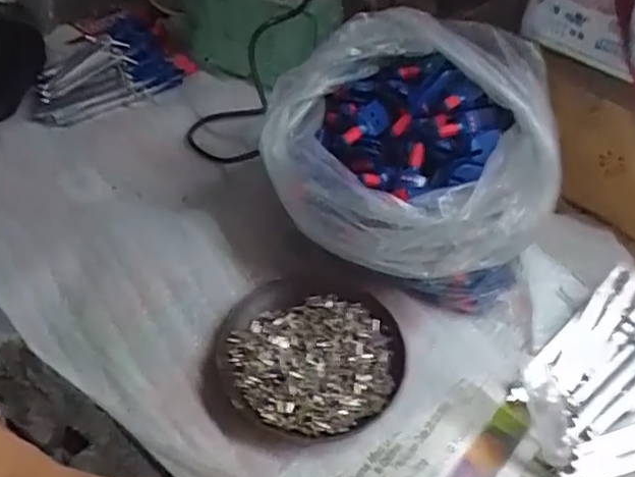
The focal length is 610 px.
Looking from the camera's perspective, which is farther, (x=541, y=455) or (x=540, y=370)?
(x=540, y=370)

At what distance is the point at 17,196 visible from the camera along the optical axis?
468 mm

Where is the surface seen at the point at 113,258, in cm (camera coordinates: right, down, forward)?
(-14.2, 1.4, 42.3)

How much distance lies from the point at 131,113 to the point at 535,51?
13.54 inches

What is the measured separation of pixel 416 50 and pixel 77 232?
11.07 inches

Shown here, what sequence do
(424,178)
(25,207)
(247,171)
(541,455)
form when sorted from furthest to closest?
(247,171), (25,207), (424,178), (541,455)

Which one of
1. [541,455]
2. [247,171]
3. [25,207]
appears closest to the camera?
[541,455]

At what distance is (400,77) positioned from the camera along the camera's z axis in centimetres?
45.0

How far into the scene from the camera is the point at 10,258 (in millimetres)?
415

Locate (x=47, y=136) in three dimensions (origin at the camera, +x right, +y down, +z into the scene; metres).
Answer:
(-0.236, -0.089, 0.531)

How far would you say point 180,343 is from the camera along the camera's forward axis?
0.398 meters

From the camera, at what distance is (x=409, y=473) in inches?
14.11

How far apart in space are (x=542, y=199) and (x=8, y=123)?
0.443 meters

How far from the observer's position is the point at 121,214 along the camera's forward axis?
1.518 ft

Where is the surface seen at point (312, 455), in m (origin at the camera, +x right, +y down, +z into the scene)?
(-0.003, 0.125, 0.356)

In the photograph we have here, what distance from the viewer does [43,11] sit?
617 millimetres

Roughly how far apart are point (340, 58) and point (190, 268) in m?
0.188

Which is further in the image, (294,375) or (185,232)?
(185,232)

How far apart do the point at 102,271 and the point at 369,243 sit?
0.183m

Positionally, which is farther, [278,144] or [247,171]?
[247,171]

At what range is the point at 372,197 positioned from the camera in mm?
377

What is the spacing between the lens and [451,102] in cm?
42.2

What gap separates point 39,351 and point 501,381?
297mm
